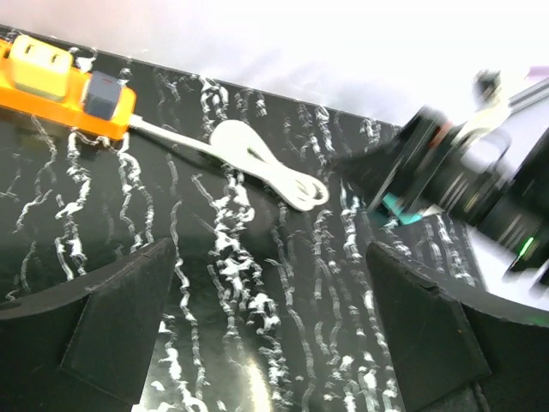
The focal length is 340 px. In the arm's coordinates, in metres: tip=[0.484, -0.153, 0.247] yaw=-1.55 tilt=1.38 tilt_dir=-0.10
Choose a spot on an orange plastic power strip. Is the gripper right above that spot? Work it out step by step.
Orange plastic power strip: pixel (65, 112)
Going straight down, the gripper lands at: (139, 318)
Error right in the picture ~ -0.114 m
Error up in the picture ~ 0.181 m
Picture right, in the arm's axes = (cos(yaw), sin(yaw)) = (cos(-1.55), sin(-1.55)) = (0.021, -1.000)
Picture up, in the arm's axes = (-sin(yaw), cos(yaw)) = (1.000, 0.021)
Move = error right * picture right + error up * picture up = -0.114 * (0.021, -1.000) + 0.181 * (1.000, 0.021) = (0.179, 0.118) m
Target = tip + move = (0.484, -0.153) + (0.179, 0.118) = (0.663, -0.035) m
Length of the move = sqrt(0.179**2 + 0.118**2) = 0.214 m
Lined up (within 0.02 m)? 0.214 >= 0.02, so no
